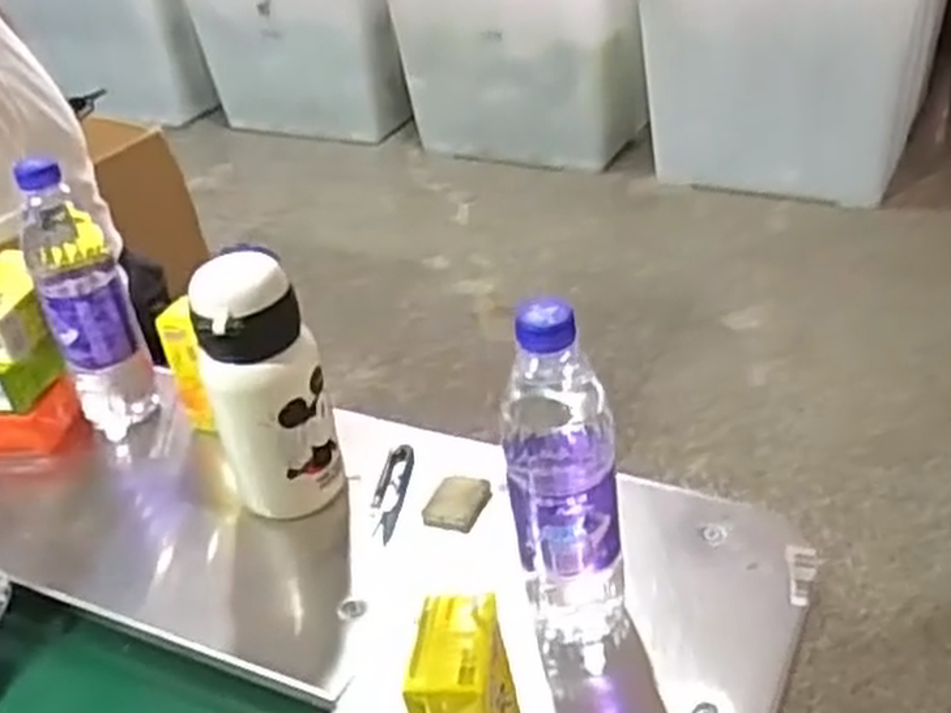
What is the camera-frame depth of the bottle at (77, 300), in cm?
81.3
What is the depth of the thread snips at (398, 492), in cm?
75.3
